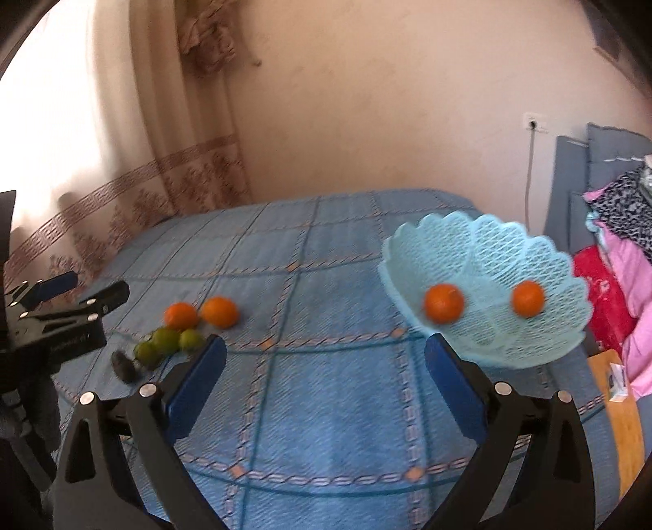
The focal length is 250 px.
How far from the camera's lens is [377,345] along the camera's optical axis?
21.3 centimetres

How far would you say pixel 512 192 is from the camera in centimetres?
101.0

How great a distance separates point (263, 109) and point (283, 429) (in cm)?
121.2

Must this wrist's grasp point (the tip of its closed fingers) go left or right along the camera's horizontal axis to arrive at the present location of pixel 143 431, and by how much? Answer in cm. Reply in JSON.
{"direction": "left", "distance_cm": 4.9}

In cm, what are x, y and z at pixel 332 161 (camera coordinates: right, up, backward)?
(4.3, 49.4, -109.6)

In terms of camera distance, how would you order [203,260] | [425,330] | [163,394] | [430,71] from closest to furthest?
[163,394] → [425,330] → [203,260] → [430,71]

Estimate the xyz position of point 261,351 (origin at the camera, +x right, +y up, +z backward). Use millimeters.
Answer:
(-60, -82, -231)

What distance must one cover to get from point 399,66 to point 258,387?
1206 millimetres

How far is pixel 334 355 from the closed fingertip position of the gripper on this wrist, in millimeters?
95

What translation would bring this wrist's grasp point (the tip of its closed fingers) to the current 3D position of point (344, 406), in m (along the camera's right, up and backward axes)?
(0.015, -0.070, -0.042)

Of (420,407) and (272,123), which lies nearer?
(420,407)

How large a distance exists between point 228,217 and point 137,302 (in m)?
0.295

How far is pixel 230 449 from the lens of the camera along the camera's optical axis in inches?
5.88

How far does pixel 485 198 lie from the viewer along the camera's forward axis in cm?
106.4

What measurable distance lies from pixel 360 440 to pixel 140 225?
0.805m

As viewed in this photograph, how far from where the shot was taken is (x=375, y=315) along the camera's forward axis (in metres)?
0.244

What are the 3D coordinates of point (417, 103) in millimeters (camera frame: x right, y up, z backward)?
(416, 725, -876)

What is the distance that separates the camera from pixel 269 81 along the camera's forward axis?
89.5cm

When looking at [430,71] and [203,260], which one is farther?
[430,71]

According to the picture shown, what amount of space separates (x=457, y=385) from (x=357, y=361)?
139 mm

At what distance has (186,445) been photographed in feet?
0.488

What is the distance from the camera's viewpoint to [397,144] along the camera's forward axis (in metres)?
1.002

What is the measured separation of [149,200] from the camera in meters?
0.616

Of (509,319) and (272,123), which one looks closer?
(509,319)

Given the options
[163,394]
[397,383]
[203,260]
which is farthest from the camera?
[203,260]

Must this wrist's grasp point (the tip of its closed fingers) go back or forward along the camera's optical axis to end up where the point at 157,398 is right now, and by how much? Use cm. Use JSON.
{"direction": "back", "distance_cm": 7.2}

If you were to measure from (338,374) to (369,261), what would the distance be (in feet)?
0.526
